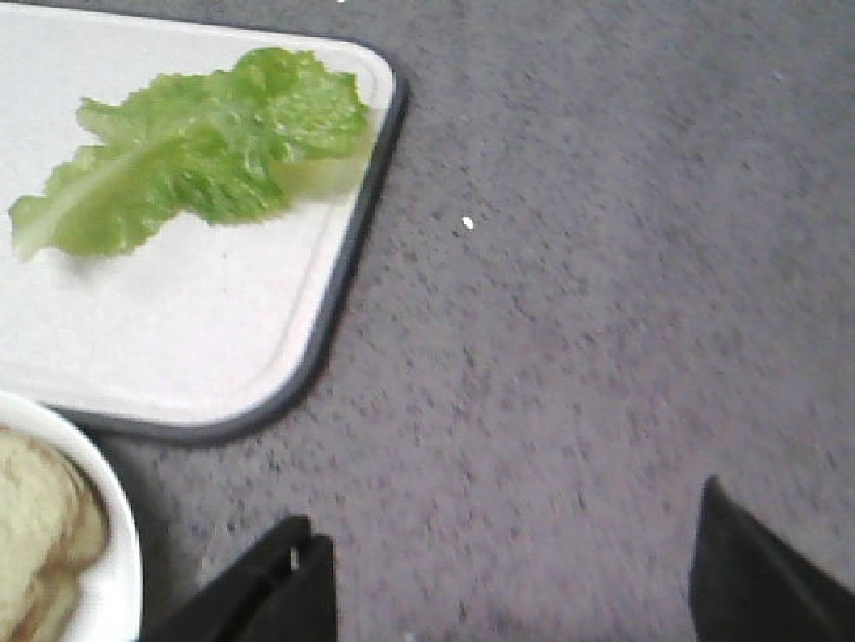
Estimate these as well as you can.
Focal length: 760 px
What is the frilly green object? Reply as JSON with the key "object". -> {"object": "lettuce leaf"}
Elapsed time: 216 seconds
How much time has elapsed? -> 216 seconds
in my own camera frame should I move up or down so I'm pointing straight at the lettuce at [186, 148]
Reply in plain English. -> In the picture, up.
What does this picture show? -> It shows a lettuce leaf on a white board beside a white dish of bread-like food on a speckled grey surface, with dark gripper fingers at the bottom.
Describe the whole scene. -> A green lettuce leaf lies on a white board with a dark rim, on a speckled grey surface. At the lower left is part of a round white dish holding what looks like bread. Two dark gripper fingers show at the bottom edge, and the right side of the surface is mostly empty.
